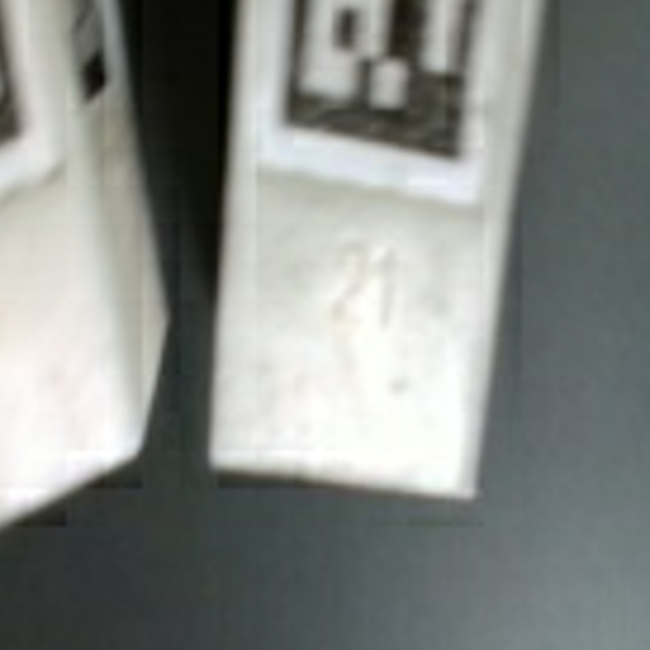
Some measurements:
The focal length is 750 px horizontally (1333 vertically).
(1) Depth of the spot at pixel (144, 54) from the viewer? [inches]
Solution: It's about 4.3 inches away.
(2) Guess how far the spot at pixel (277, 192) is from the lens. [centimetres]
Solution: Somewhere near 8.4 centimetres.
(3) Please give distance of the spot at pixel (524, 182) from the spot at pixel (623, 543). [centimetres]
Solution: Roughly 4.0 centimetres.
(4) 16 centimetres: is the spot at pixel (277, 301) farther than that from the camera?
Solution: No.
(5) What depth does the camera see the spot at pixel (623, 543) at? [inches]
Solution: Approximately 5.0 inches.
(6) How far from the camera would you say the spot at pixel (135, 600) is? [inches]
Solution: I'd estimate 4.7 inches.
